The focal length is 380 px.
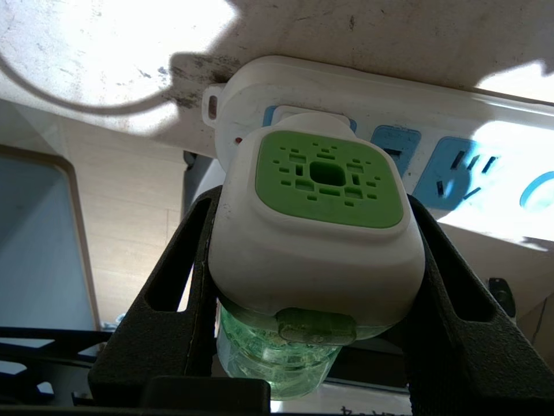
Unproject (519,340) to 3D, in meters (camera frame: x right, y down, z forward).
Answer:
(0.051, 0.028, 0.079)

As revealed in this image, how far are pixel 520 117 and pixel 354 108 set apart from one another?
6.4 cm

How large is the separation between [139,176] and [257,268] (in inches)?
46.33

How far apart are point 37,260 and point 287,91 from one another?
121.7cm

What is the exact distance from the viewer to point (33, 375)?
316 mm

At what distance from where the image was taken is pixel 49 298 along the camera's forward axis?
1.23m

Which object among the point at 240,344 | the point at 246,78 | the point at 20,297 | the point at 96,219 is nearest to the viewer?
the point at 240,344

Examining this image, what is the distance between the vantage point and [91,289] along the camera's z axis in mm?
1579

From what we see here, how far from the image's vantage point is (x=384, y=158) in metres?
0.11

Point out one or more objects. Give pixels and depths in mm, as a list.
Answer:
- white power strip (482, 127): 141 mm

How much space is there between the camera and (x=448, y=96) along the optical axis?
0.14 m

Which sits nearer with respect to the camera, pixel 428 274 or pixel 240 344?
pixel 428 274

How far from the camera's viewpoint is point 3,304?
0.98 m

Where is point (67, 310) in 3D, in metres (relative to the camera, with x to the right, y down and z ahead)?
(-0.785, 0.384, 1.385)

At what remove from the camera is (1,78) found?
16.5 centimetres

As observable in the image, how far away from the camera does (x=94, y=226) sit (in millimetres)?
1348

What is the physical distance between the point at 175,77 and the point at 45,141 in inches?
44.82

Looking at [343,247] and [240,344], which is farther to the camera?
[240,344]
